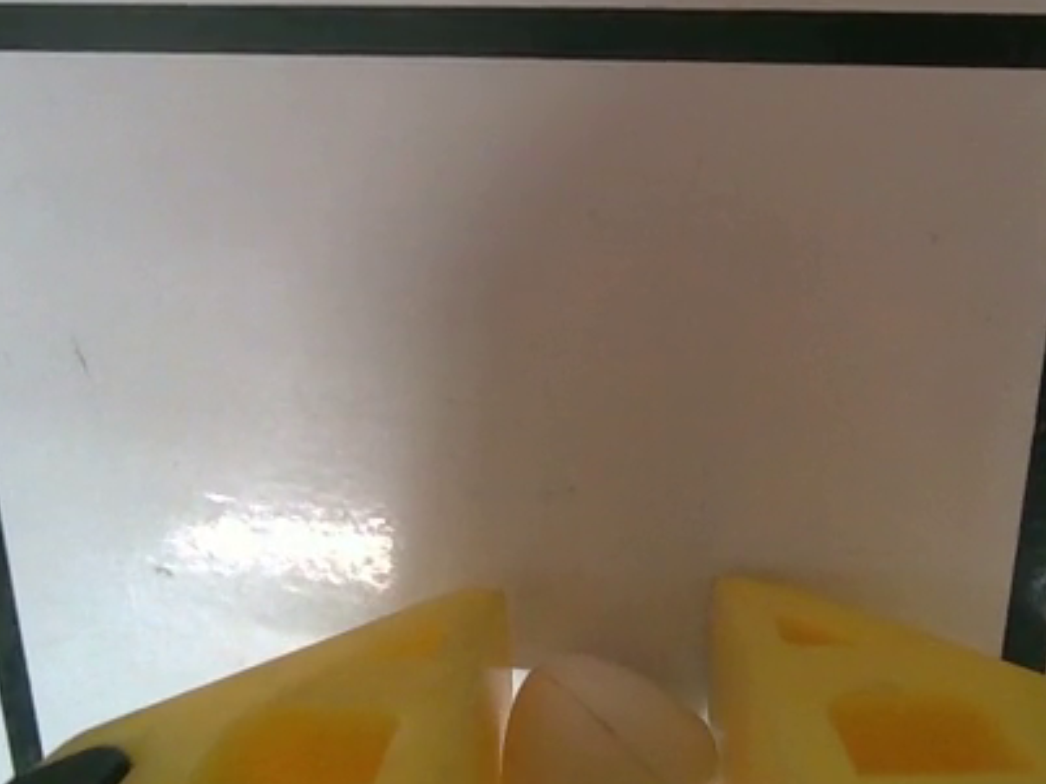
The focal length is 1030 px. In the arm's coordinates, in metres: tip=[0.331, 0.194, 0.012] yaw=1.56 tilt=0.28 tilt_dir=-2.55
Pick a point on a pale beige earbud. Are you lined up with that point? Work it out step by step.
Pale beige earbud: pixel (607, 754)
Spot straight below the gripper: (604, 640)
Offset right in the image ≈ 0.001 m
Offset up in the image ≈ -0.008 m
Image right, in the arm's axes = (cos(yaw), sin(yaw)) = (cos(1.56), sin(1.56)) = (0.011, 1.000)
Image up, in the arm's axes = (-sin(yaw), cos(yaw)) = (-1.000, 0.011)
Move = offset right × image right + offset up × image up = 0.001 × (0.011, 1.000) + (-0.008) × (-1.000, 0.011) = (0.008, 0.001) m
Target = tip + move = (0.331, 0.194) + (0.008, 0.001) = (0.339, 0.195) m
Length of the move = √(0.008² + 0.001²) = 0.008 m
Lined up (within 0.02 m)? 0.008 < 0.02, so yes
